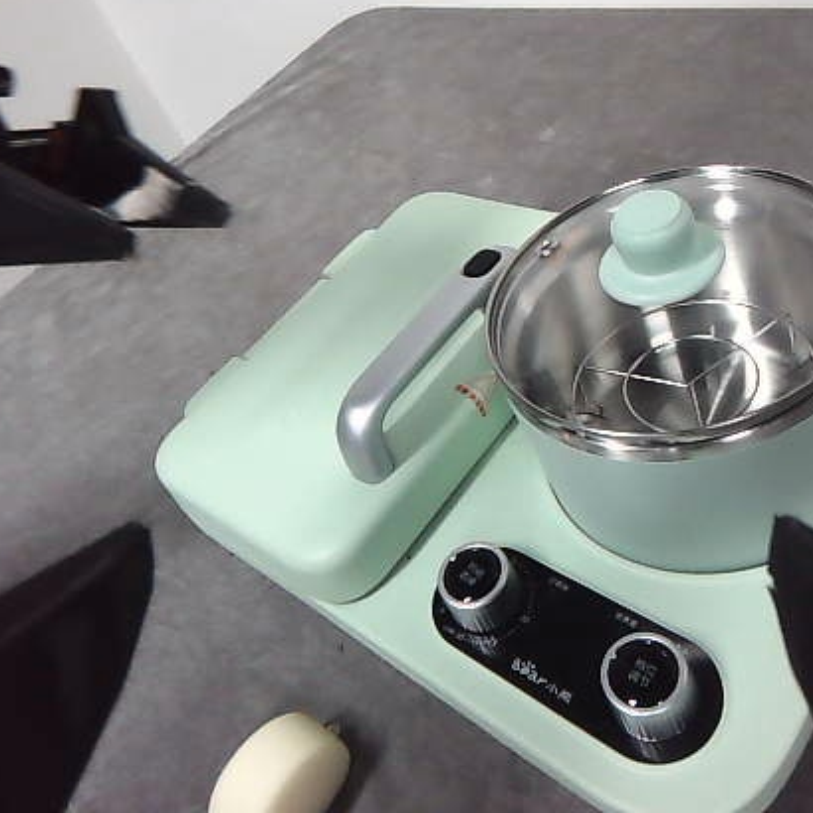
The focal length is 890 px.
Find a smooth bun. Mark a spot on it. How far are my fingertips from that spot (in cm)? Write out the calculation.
Where the fingertips would meet: at (467, 549), depth ≈ 12.3 cm
Smooth bun: at (282, 768), depth ≈ 39.1 cm
Ahead = object depth - fingertip depth = 39.1 - 12.3 = 26.8 cm
Right of the fingertips ≈ -7.8 cm
Down from the fingertips ≈ 16.0 cm
Distance = √(ahead² + right² + down²) = √(26.8² + (-7.8)² + 16.0²) = 32.2 cm
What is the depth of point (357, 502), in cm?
41.8
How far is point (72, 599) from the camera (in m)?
0.100
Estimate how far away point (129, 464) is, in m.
0.631
